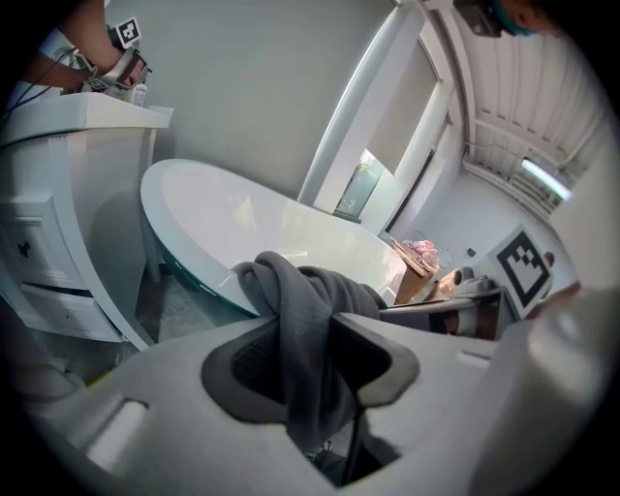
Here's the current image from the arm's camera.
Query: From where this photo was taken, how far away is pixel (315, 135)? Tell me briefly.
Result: 31.2 inches, roughly.
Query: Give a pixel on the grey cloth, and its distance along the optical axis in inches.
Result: (296, 292), 3.9 inches
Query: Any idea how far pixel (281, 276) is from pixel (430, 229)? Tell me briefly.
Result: Around 146.7 inches.
